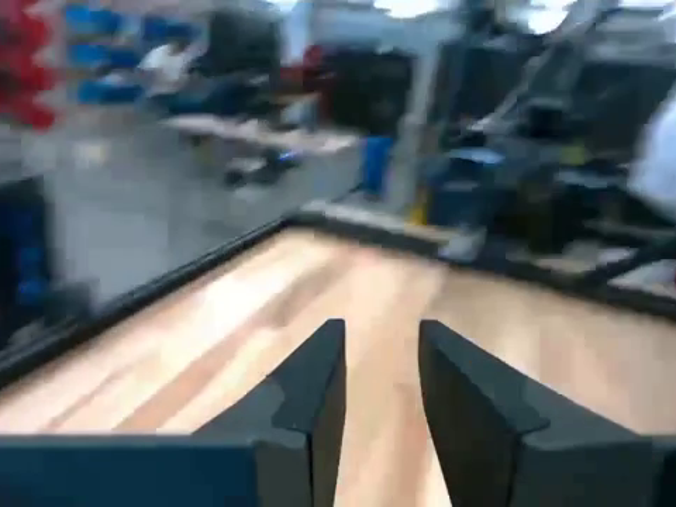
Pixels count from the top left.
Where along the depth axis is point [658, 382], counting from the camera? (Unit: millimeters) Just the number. 477
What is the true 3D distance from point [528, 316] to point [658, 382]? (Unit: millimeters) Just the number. 153
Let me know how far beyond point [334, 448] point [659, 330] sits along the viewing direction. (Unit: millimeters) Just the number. 504
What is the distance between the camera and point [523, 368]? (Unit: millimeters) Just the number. 475
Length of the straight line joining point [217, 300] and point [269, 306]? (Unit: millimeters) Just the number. 60
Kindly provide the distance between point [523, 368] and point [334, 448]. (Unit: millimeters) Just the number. 448
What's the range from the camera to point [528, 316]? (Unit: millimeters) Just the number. 583
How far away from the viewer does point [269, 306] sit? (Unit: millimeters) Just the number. 532
